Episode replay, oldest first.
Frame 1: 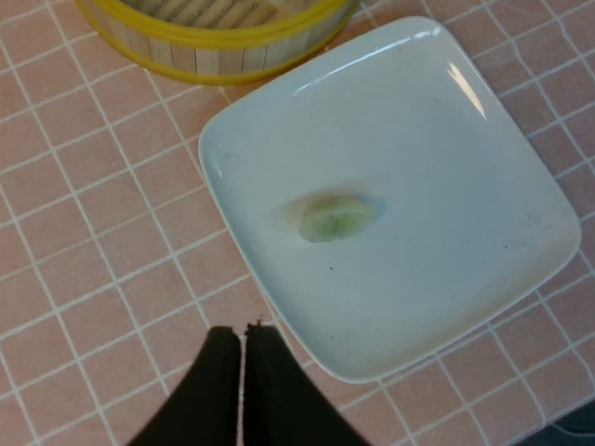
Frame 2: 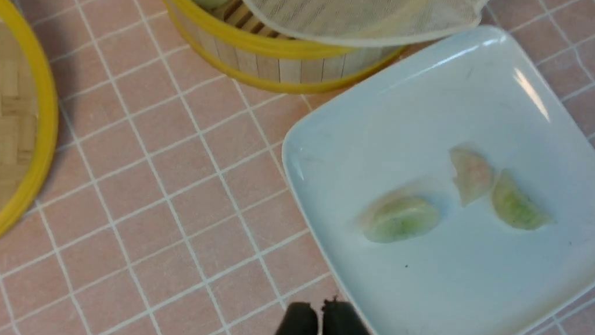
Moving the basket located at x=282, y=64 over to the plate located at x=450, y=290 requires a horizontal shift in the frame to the right.
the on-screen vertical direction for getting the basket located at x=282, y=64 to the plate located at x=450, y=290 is down
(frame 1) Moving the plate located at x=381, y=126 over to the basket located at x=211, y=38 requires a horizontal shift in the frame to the left.
